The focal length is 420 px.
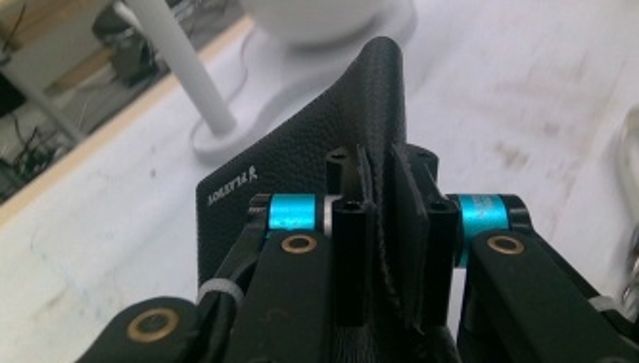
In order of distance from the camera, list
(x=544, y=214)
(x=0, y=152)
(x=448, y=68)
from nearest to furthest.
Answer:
(x=544, y=214), (x=448, y=68), (x=0, y=152)

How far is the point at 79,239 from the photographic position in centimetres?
30.7

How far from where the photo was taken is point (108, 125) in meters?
0.429

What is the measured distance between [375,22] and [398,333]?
0.318 metres

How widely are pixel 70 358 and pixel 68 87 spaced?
2.336 m

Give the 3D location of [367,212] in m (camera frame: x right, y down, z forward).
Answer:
(0.010, 0.006, 0.083)

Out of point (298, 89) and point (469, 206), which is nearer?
point (469, 206)

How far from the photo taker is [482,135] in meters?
0.249

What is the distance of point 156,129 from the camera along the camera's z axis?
0.379 meters

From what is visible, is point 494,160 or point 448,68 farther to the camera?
point 448,68

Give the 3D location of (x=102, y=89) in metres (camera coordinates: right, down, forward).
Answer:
(-1.068, -0.457, 2.105)

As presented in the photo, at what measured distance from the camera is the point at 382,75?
0.138 metres

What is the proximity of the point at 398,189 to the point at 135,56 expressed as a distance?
2.253 m

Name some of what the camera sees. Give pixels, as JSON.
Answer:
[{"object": "wallet", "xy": [319, 148]}]

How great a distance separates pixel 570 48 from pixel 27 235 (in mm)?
423

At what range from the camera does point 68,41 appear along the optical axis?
1.541m

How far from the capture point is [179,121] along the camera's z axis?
375mm

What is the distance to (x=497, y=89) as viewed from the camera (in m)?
0.273
